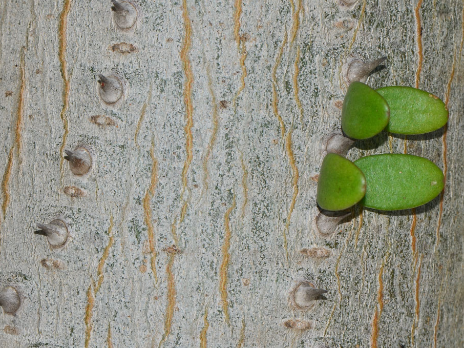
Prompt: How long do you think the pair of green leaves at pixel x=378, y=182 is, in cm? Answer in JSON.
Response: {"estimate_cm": 3.3}

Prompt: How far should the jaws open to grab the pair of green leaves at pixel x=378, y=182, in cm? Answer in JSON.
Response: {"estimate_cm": 1.4}

